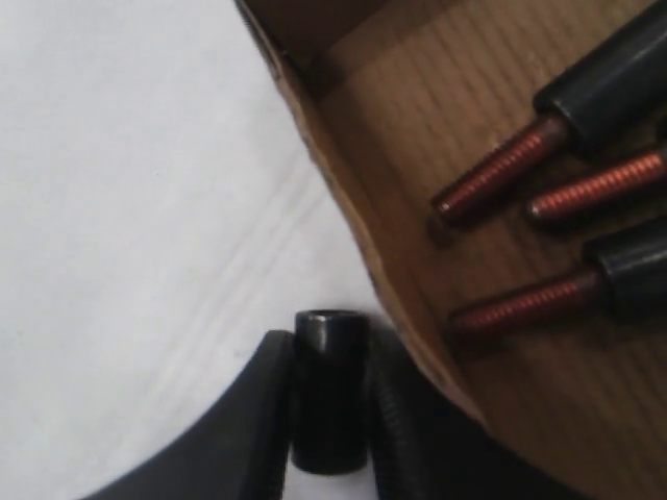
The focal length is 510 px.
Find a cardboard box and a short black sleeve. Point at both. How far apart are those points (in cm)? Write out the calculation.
Cardboard box: pixel (417, 125), depth ≈ 12.5 cm
Short black sleeve: pixel (329, 391), depth ≈ 10.6 cm
Gap in the image plane ≈ 6.3 cm
Depth gap = 12.5 − 10.6 = 1.9 cm
Straight-line distance = √(gap in the image plane² + depth gap²) = √(6.3² + 1.9²) = 6.6 cm
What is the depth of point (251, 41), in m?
0.139
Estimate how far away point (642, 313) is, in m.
0.101
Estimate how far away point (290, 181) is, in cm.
13.3
